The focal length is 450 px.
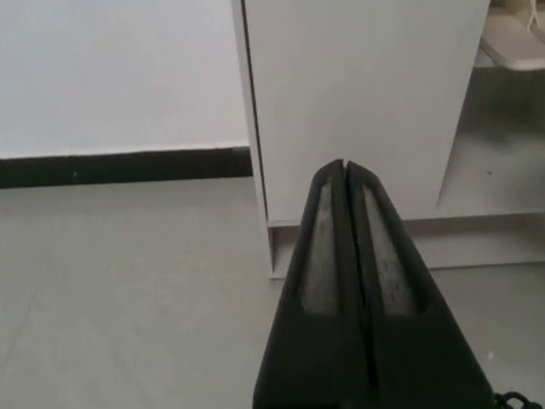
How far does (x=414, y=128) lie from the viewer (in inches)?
22.17

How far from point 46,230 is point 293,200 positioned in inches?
21.60

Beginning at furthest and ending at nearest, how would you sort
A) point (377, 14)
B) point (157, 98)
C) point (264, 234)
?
point (157, 98) → point (264, 234) → point (377, 14)

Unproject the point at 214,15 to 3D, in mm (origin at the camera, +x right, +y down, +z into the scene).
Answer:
(-96, -312, 749)

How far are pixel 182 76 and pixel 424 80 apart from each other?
47.0 centimetres

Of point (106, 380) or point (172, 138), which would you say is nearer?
point (106, 380)

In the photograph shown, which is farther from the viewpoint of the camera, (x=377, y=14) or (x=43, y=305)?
(x=43, y=305)

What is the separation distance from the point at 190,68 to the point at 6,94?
0.341 meters

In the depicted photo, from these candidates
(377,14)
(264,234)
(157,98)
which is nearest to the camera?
(377,14)

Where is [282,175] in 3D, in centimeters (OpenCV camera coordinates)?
(1.4, -3.9, 60.6)

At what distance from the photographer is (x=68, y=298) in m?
0.804

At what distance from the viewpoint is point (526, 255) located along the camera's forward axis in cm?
78.0

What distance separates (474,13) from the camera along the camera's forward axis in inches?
18.00

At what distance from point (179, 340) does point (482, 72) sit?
726 mm

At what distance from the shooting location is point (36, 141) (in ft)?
3.027

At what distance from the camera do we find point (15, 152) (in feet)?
3.086

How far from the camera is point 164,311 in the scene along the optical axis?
30.41 inches

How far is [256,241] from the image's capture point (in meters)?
0.861

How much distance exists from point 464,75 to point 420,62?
59 mm

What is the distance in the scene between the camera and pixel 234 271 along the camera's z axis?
0.818m

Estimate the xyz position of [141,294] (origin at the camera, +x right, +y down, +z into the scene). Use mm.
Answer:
(-224, 153, 799)

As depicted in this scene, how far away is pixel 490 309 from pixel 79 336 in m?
0.675

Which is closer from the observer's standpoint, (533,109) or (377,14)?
(377,14)
